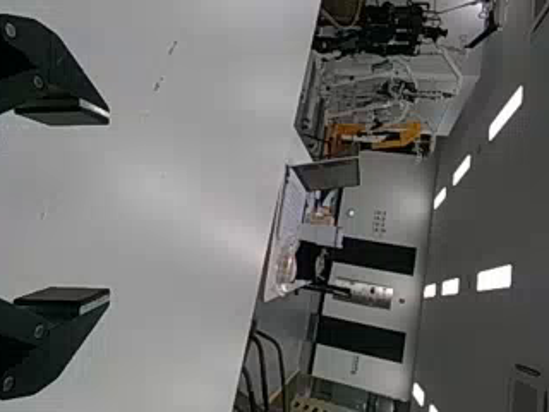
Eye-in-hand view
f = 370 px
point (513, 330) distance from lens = 12.4ft
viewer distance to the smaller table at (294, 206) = 4.6ft
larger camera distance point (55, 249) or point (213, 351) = point (213, 351)
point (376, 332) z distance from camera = 21.8ft
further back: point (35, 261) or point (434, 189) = point (434, 189)
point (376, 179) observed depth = 22.9ft
